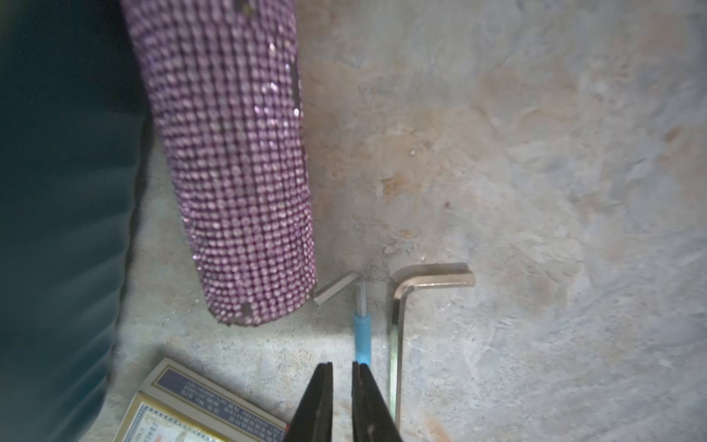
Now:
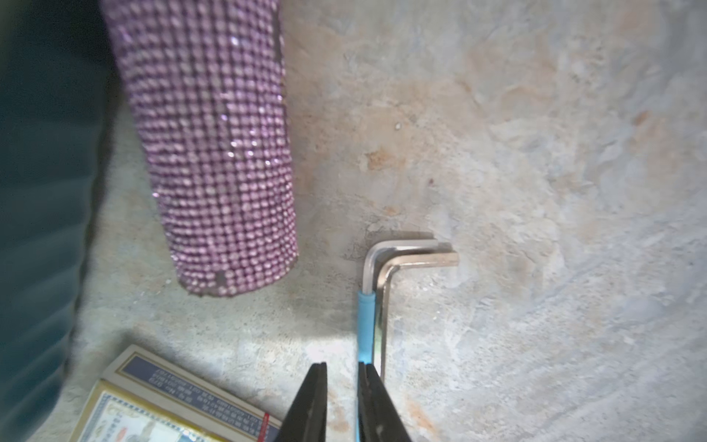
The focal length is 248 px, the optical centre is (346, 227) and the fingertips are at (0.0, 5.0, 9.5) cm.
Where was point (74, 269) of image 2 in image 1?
[116, 293]
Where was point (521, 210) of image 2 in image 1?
[542, 231]
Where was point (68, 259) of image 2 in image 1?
[111, 285]
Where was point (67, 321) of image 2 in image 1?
[109, 338]
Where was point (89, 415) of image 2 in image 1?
[129, 423]
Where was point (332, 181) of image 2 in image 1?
[349, 207]
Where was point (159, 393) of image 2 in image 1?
[190, 404]
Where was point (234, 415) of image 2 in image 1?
[258, 426]
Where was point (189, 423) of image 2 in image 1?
[217, 433]
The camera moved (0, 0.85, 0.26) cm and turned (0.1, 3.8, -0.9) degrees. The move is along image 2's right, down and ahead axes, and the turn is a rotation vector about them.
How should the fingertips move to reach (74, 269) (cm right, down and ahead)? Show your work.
In image 1: (116, 293)
Lens distortion: small, but non-square pixels can throw off triangulation
Depth by eye ≈ 8.6 cm
Right of the camera = (x − centre x) × depth ÷ focal length = (74 − 346) × 8.6 ÷ 248 = -9.4 cm
Down from the camera = (y − centre y) × depth ÷ focal length = (269 − 227) × 8.6 ÷ 248 = 1.5 cm
From the fingertips = (right, down, depth) − fingertips = (-9.4, 1.5, 8.6) − (0.0, 5.0, 9.5) = (-9.4, -3.5, -0.9) cm
Between the fingers? no
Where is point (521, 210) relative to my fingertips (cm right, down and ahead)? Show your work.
In image 1: (542, 231)
Lens distortion: small
Without the rotation = (542, 231) rotated by (-0.1, -3.8, 0.9) degrees = (516, 234)
Parallax in y = 234 − 210 = 24 px
Pixels from centre = 234 − 227 = 7 px
Depth = (focal length × move down − pixels from centre × move ahead) ÷ parallax = (248 × 0.85 − 7 × 0.26) ÷ 24 = (210.8 − 1.82) ÷ 24 = 208.98 ÷ 24 = 8.7 cm
Right of the camera = (x − centre x) × depth ÷ focal length = (521 − 346) × 8.7 ÷ 248 = 6.1 cm
Down from the camera = (y − centre y) × depth ÷ focal length = (210 − 227) × 8.7 ÷ 248 = -0.6 cm
From the fingertips = (right, down, depth) − fingertips = (6.1, -0.6, 8.7) − (0.0, 5.0, 9.5) = (6.1, -5.6, -0.8) cm
Between the fingers? no
